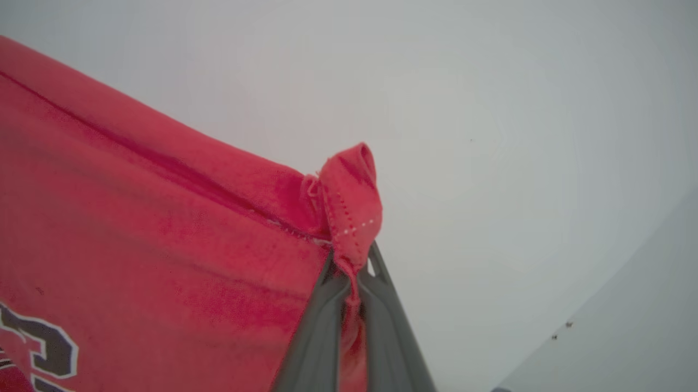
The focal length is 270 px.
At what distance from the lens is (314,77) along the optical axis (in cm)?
36.7

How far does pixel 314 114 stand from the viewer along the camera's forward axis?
372 mm

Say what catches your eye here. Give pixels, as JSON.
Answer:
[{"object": "garment", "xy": [136, 228]}]

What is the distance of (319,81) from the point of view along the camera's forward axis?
368mm
